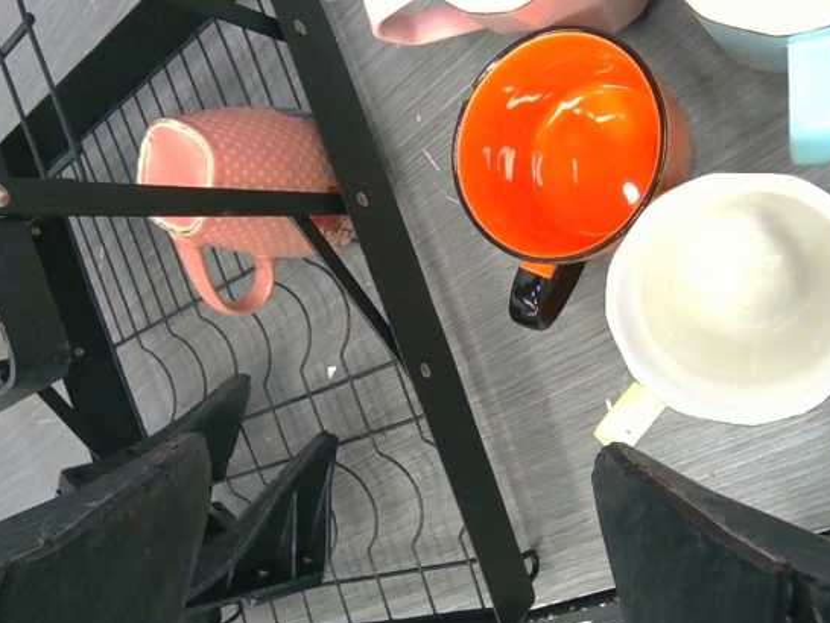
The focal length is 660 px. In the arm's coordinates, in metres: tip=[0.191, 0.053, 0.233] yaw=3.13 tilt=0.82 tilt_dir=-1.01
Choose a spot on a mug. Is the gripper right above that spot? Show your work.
Mug: pixel (745, 292)
Going straight down, the gripper lands at: (626, 326)
Offset right in the picture ≈ 0.056 m
Offset up in the picture ≈ 0.022 m
Picture right, in the arm's axes = (cos(yaw), sin(yaw)) = (cos(3.13), sin(3.13)) = (-1.000, 0.012)
Picture up, in the arm's axes = (-sin(yaw), cos(yaw)) = (-0.012, -1.000)
Move = offset right * picture right + offset up * picture up = 0.056 * (-1.000, 0.012) + 0.022 * (-0.012, -1.000) = (-0.056, -0.021) m
New position = tip + move = (0.191, 0.053) + (-0.056, -0.021) = (0.135, 0.032) m
Distance to move = sqrt((-0.056)^2 + (-0.021)^2) = 0.060 m
Lined up (within 0.02 m)? 0.060 >= 0.02, so no
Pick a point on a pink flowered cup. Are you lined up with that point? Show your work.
Pink flowered cup: pixel (243, 148)
Going straight down, the gripper lands at: (626, 326)
Offset right in the picture ≈ -0.148 m
Offset up in the picture ≈ 0.085 m
Picture right, in the arm's axes = (cos(yaw), sin(yaw)) = (cos(3.13), sin(3.13)) = (-1.000, 0.012)
Picture up, in the arm's axes = (-sin(yaw), cos(yaw)) = (-0.012, -1.000)
Move = offset right * picture right + offset up * picture up = -0.148 * (-1.000, 0.012) + 0.085 * (-0.012, -1.000) = (0.147, -0.087) m
New position = tip + move = (0.191, 0.053) + (0.147, -0.087) = (0.338, -0.034) m
Distance to move = sqrt(0.147^2 + (-0.087)^2) = 0.171 m
Lined up (within 0.02 m)? 0.171 >= 0.02, so no
